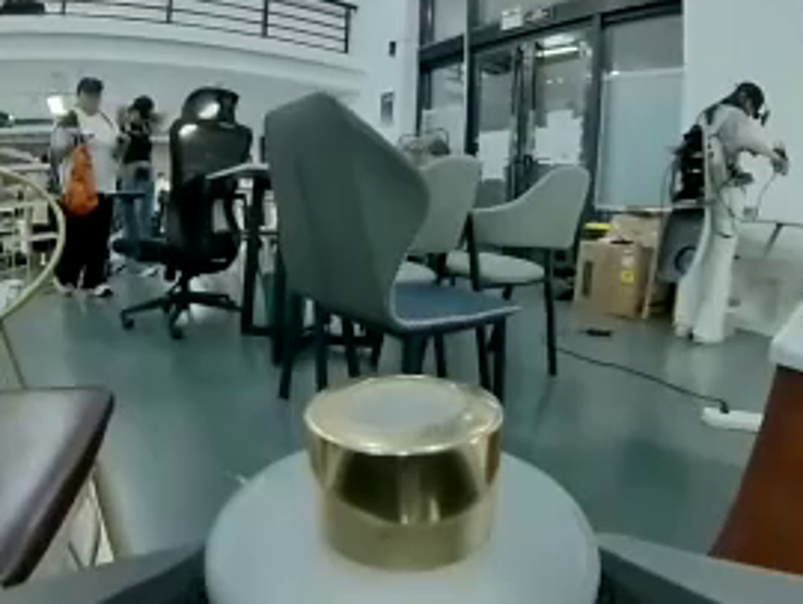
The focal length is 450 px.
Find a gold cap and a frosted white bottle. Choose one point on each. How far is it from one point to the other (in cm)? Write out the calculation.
Gold cap: at (402, 456), depth ≈ 5.3 cm
Frosted white bottle: at (402, 581), depth ≈ 5.4 cm
Gap across the image ≈ 1.8 cm
Depth gap = 5.4 - 5.3 = 0.1 cm
Distance = √(gap across the image² + depth gap²) = √(1.8² + 0.1²) = 1.8 cm
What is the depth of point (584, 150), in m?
3.910
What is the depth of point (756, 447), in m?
0.612
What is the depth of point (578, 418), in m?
1.434
